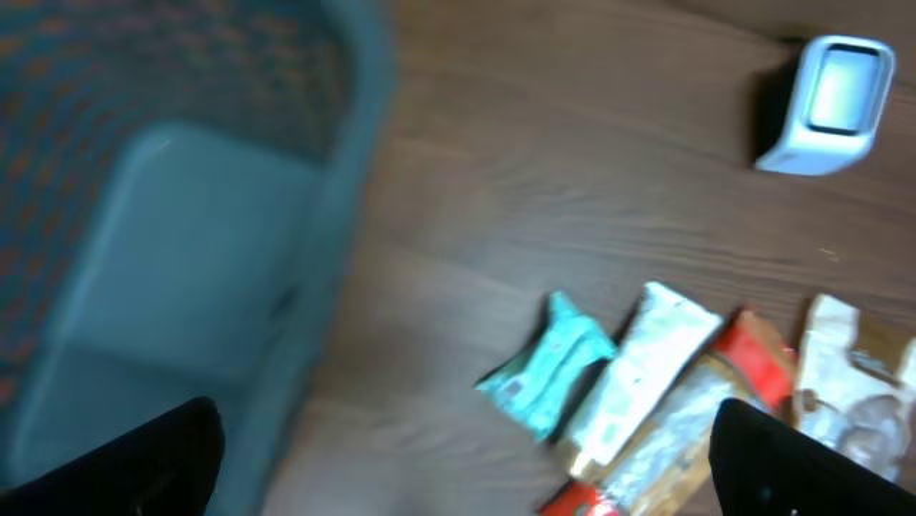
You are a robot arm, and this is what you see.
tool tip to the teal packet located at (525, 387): 36.4 cm
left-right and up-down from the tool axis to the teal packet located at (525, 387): right by 6.2 cm; down by 23.2 cm
